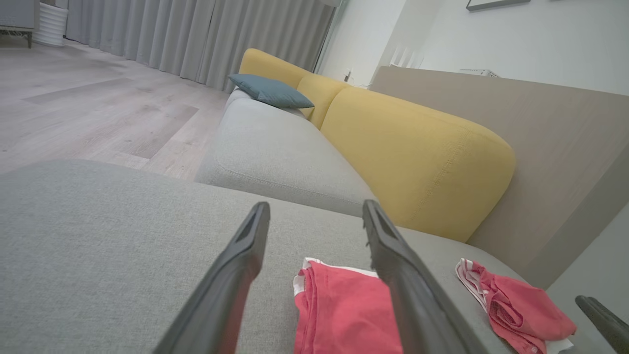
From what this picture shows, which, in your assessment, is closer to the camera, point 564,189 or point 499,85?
point 564,189

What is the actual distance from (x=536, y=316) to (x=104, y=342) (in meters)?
0.546

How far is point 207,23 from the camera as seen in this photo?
118.55 inches

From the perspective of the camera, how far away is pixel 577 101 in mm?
657

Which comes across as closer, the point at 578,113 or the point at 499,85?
the point at 578,113

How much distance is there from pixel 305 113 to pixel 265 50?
76.81 inches

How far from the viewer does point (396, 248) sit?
0.076 meters

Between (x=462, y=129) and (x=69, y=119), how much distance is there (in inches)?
68.10

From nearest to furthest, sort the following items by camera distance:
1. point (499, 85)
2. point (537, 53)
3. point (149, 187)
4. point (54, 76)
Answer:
1. point (149, 187)
2. point (499, 85)
3. point (537, 53)
4. point (54, 76)

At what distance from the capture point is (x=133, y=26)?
2.832 meters

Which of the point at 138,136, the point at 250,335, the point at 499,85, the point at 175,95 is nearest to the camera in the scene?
the point at 250,335

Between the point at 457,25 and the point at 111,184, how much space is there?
6.557 ft

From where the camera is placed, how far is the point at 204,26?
3018 mm

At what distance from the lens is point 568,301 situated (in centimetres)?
75.1

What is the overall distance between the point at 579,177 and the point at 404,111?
55.2 cm

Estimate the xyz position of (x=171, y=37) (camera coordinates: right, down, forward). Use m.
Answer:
(-1.823, -1.916, 2.976)

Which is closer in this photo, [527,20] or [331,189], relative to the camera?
[331,189]

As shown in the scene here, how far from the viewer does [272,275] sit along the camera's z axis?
28.2cm

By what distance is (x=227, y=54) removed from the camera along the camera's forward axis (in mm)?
3225

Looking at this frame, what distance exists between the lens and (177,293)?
0.223 meters

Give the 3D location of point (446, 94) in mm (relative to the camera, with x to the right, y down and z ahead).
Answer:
(629, -446, 1129)

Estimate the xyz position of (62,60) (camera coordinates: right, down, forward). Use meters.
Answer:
(-2.158, -1.086, 1.911)

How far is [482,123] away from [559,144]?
0.286 m
